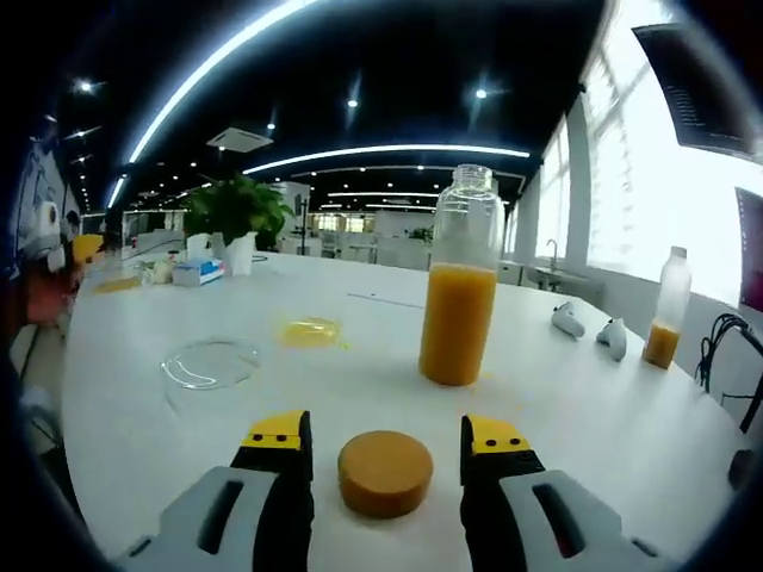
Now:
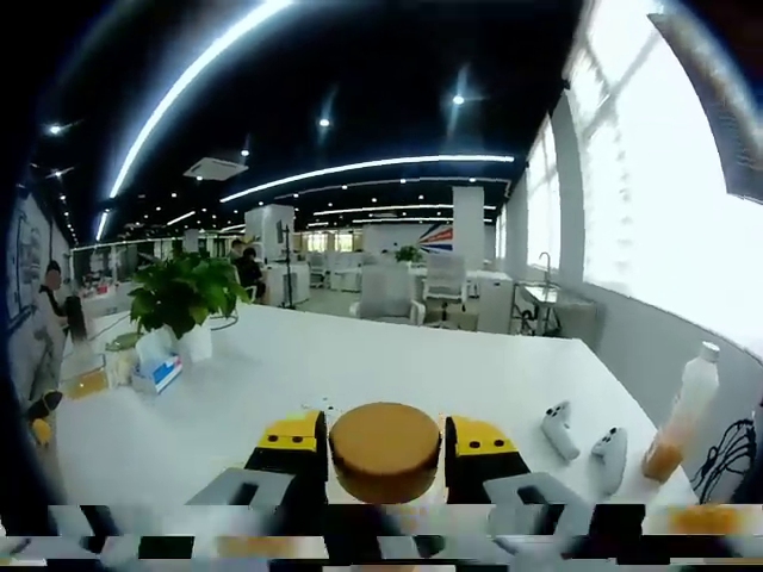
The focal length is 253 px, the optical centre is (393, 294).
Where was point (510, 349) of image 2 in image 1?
[519, 291]
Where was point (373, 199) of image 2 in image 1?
[389, 184]
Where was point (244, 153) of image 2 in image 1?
[271, 126]
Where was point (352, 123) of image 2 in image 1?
[377, 108]
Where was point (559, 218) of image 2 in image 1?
[568, 211]
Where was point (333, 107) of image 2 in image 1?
[360, 90]
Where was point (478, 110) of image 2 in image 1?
[498, 106]
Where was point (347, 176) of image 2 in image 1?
[367, 159]
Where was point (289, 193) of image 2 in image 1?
[307, 171]
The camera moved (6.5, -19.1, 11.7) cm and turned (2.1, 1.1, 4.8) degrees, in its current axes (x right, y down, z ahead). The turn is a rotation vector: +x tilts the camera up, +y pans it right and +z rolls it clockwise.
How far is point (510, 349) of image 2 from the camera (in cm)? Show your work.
In image 1: (519, 291)
Lens distortion: too large to triangulate
Depth by eye ≈ 72.3 cm
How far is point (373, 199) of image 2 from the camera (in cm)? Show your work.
In image 1: (389, 184)
Lens distortion: too large to triangulate
Depth by eye ≈ 478.5 cm
